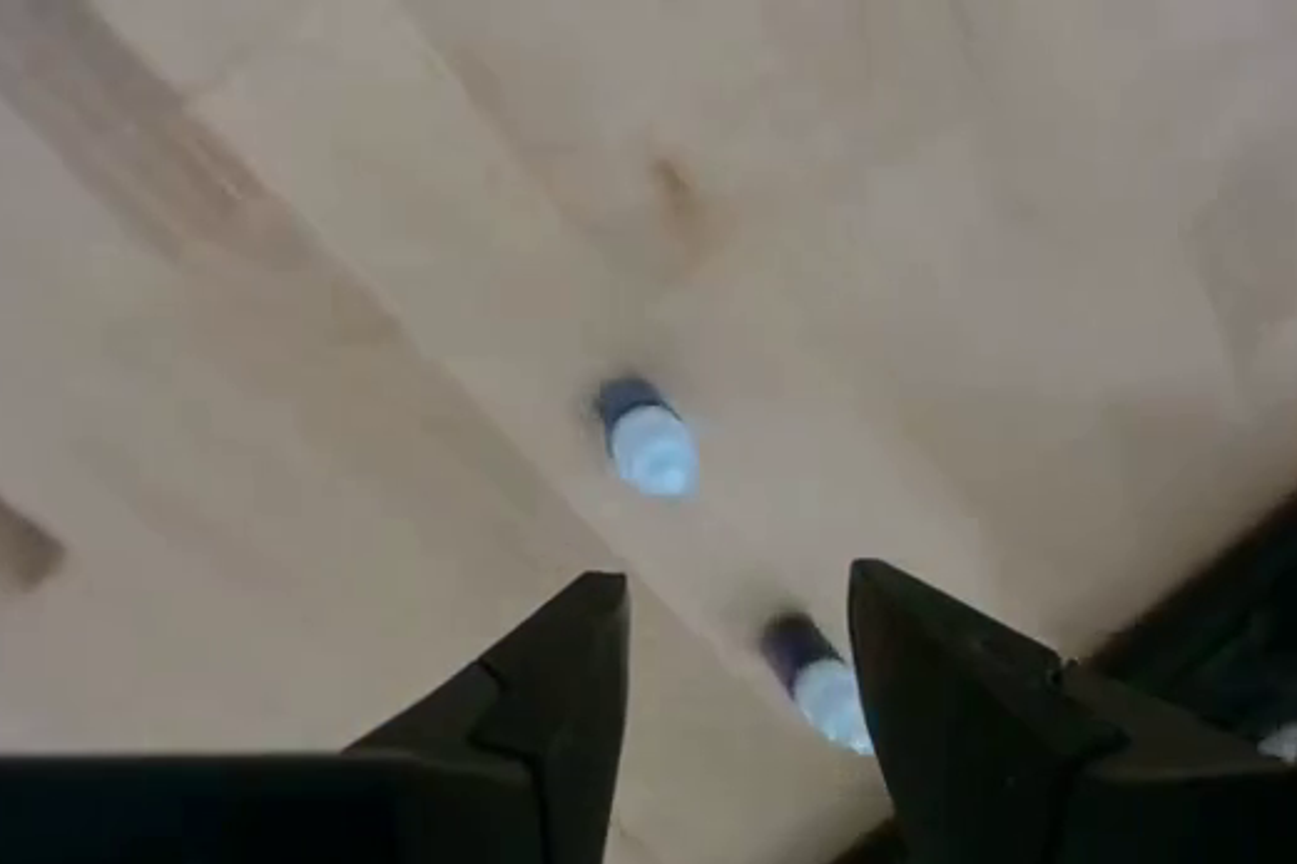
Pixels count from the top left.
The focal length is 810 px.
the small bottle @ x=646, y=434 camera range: 201 mm
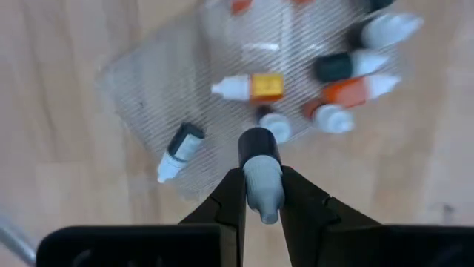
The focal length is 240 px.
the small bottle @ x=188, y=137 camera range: 170 mm
